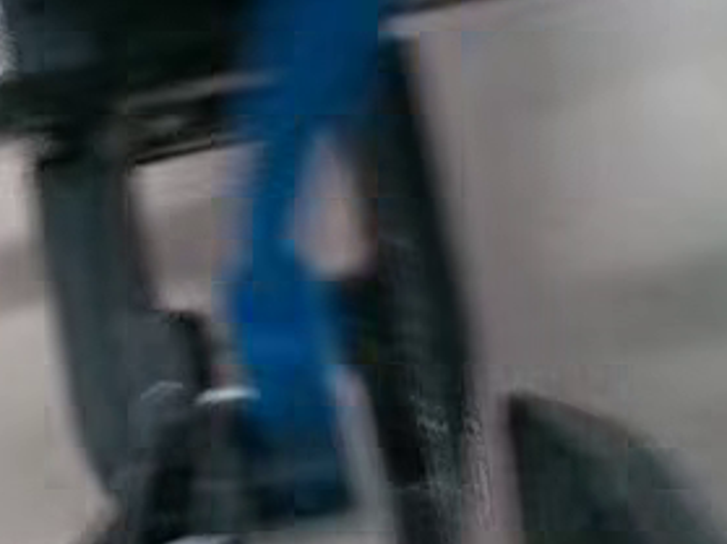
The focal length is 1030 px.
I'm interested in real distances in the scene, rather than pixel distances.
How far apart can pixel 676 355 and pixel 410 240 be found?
0.052 m

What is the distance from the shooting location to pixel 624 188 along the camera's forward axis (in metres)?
0.160

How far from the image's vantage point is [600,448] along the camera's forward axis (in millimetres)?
82

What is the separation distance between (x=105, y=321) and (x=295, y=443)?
0.104 ft

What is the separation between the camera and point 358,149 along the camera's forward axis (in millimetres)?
122

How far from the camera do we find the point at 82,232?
11.2cm

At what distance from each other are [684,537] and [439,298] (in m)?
0.048

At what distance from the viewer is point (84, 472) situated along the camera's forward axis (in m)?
0.134

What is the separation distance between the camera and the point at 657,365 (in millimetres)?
147

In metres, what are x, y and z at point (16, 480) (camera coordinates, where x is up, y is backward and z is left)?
(-0.028, -0.133, 0.046)

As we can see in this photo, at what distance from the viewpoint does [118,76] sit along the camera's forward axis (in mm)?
105

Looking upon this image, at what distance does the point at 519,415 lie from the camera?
0.092m

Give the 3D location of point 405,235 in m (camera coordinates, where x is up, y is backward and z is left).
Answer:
(0.004, -0.118, -0.004)

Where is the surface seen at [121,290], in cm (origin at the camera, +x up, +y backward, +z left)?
(-0.2, -11.1, 2.6)

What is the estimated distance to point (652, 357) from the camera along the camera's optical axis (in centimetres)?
14.8
